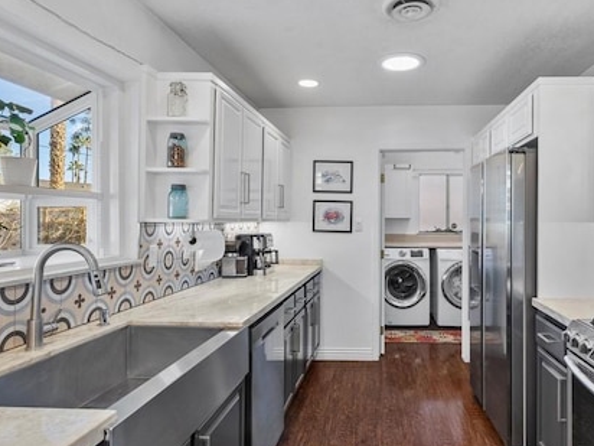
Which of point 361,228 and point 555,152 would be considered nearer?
point 555,152

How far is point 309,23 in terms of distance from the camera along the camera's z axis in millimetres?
2334

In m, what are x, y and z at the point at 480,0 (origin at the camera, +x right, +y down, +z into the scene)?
(0.92, -1.12, 1.94)

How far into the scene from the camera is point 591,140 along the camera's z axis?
6.69 feet

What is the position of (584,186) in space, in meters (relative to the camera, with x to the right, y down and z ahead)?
(1.60, -0.20, 2.07)

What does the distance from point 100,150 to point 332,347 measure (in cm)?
280

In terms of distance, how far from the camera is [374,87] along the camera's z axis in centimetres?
339

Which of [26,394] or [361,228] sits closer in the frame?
[26,394]

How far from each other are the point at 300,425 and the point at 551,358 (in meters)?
1.63

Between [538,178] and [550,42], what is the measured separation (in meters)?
0.92

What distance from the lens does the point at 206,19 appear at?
2.38m

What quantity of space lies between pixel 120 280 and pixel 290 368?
4.07 ft

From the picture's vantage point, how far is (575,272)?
2.10 metres

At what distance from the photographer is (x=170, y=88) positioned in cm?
231

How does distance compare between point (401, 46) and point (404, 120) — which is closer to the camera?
point (401, 46)

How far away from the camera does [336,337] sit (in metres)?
4.08

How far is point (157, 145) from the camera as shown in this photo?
2351 millimetres

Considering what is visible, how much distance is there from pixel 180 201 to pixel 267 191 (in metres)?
1.11

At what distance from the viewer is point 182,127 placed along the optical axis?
2361mm

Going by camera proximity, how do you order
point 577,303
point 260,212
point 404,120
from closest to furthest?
point 577,303
point 260,212
point 404,120

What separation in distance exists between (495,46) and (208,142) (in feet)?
6.15

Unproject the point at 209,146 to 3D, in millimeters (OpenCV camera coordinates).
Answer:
(-455, -415, 2316)

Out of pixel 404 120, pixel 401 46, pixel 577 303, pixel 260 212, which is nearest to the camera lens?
pixel 577 303
